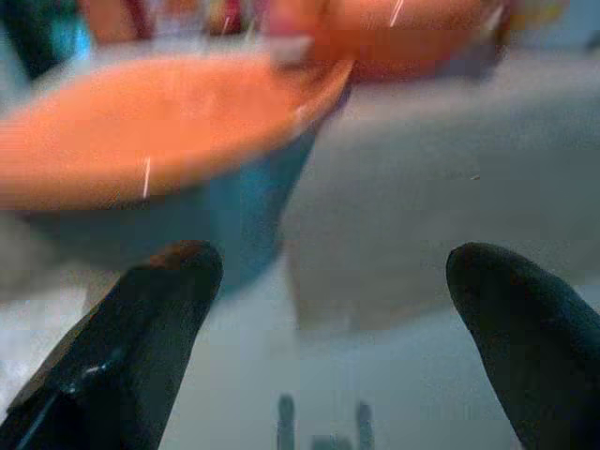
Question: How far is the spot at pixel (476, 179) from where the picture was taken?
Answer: Approx. 9.7in.

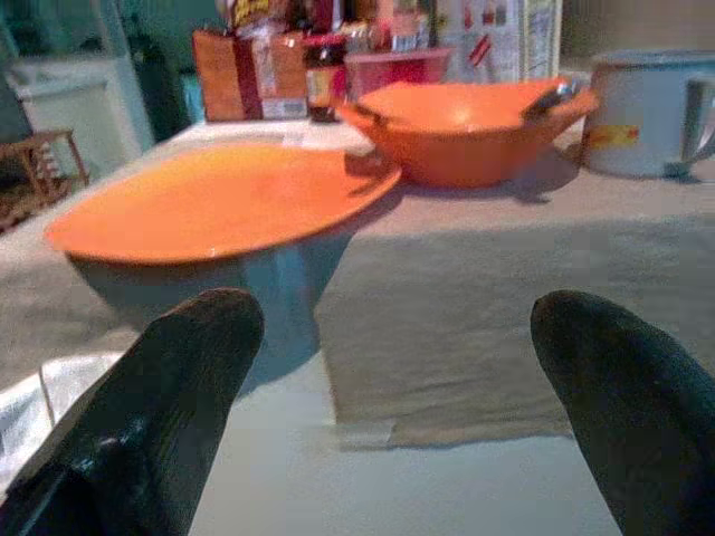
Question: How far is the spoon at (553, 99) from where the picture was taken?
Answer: Approx. 9.3in.

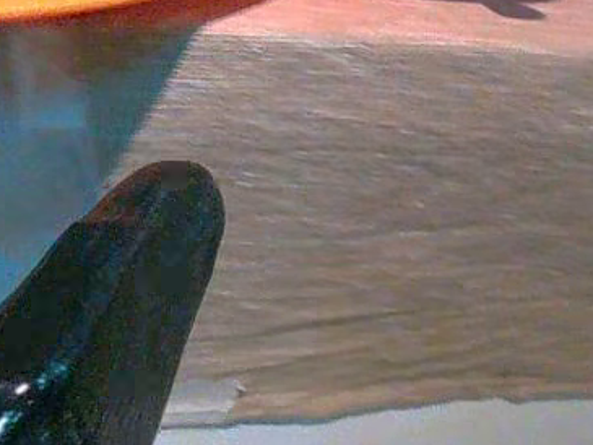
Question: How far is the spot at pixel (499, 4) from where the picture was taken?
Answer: Approx. 9.4in.

